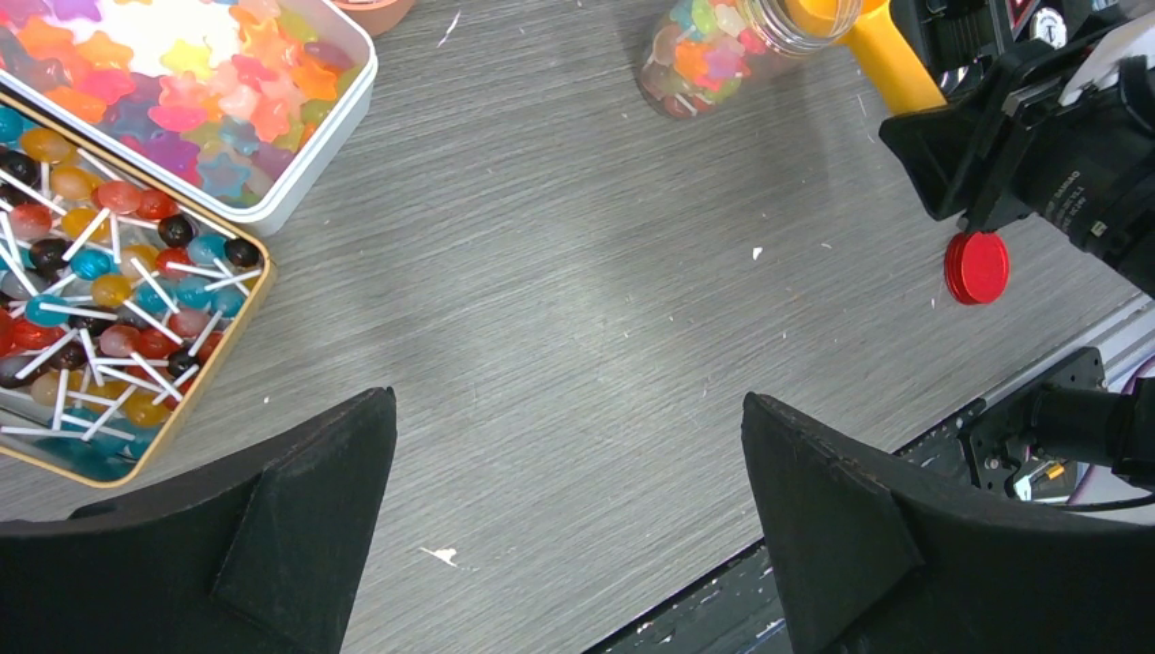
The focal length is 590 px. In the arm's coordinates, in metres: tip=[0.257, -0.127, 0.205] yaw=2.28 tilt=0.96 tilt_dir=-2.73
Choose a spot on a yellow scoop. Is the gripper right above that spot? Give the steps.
Yellow scoop: at (888, 60)
Going straight down, the gripper lands at: (437, 372)
Error right in the image ≈ 0.257 m
Error up in the image ≈ 0.189 m
Image right, in the arm's axes = (cos(yaw), sin(yaw)) = (cos(2.28), sin(2.28)) = (-0.651, 0.759)
Image up, in the arm's axes = (-sin(yaw), cos(yaw)) = (-0.759, -0.651)
Move = error right × image right + error up × image up = 0.257 × (-0.651, 0.759) + 0.189 × (-0.759, -0.651) = (-0.311, 0.072) m
New position = tip + move = (0.257, -0.127) + (-0.311, 0.072) = (-0.054, -0.055) m
Length of the move = √((-0.311)² + 0.072²) = 0.319 m
Lined up (within 0.02 m)? 0.319 ≥ 0.02, so no
